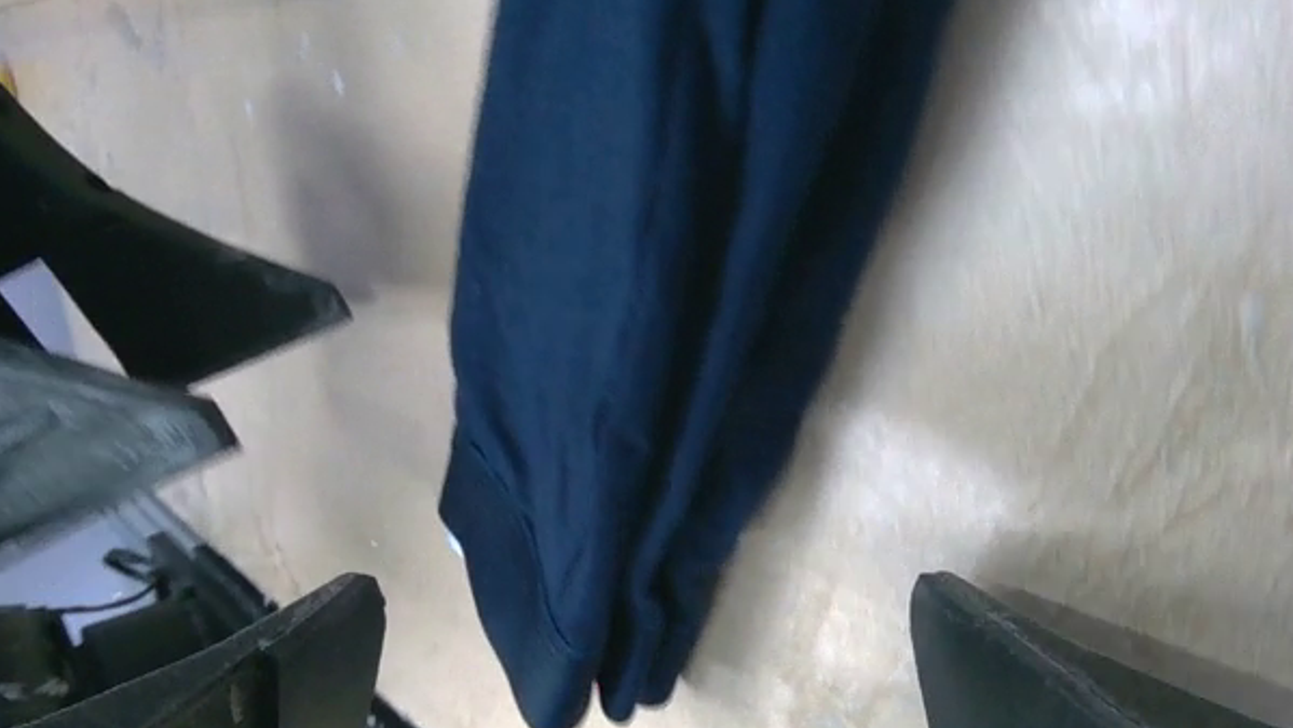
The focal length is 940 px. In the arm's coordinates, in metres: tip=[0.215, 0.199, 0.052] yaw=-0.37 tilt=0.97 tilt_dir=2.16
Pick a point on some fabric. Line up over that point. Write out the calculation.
Fabric: at (704, 96)
Where the gripper would land: (823, 518)
Error right in the image: about -0.004 m
Error up in the image: about 0.072 m
Image right, in the arm's axes = (cos(yaw), sin(yaw)) = (cos(-0.37), sin(-0.37)) = (0.932, -0.362)
Image up, in the arm's axes = (-sin(yaw), cos(yaw)) = (0.362, 0.932)
Move = error right * image right + error up * image up = -0.004 * (0.932, -0.362) + 0.072 * (0.362, 0.932) = (0.022, 0.069) m
New position = tip + move = (0.215, 0.199) + (0.022, 0.069) = (0.237, 0.268) m
Length of the move = sqrt(0.022^2 + 0.069^2) = 0.072 m
Lined up already (within 0.02 m)? 0.072 >= 0.02, so no
